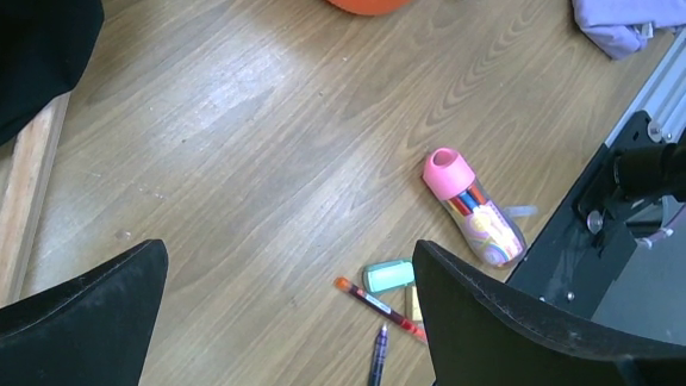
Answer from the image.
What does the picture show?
It shows a wooden tabletop with a few stationery items, seen between a gripper's black fingers.
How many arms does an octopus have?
An octopus has eight arms.
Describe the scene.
A wood-grain surface is seen from above, with two black gripper fingers at the bottom edge. A pink-topped container, pens and a small teal item lie on the right side. Part of an orange object and some purple cloth show at the top, with dark fabric at the top left.
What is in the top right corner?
A folded purple cloth
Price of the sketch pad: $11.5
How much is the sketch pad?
$11.5
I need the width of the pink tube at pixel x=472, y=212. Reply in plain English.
The span of the pink tube at pixel x=472, y=212 from edge to edge is 39 mm.
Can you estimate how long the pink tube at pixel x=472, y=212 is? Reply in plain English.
Along its longest axis, the pink tube at pixel x=472, y=212 measures 133 mm.
